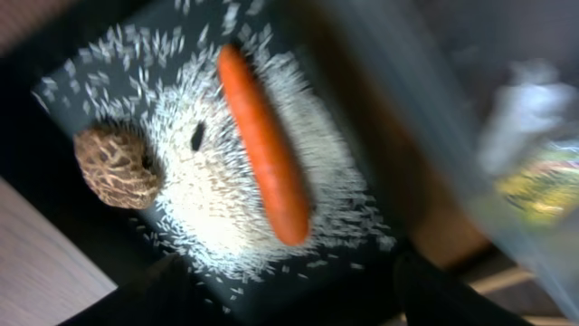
What's the remaining forward stroke to the carrot in centimetres? Digits only. -> 10.7
Is the carrot rightward of where the gripper currently is? -> No
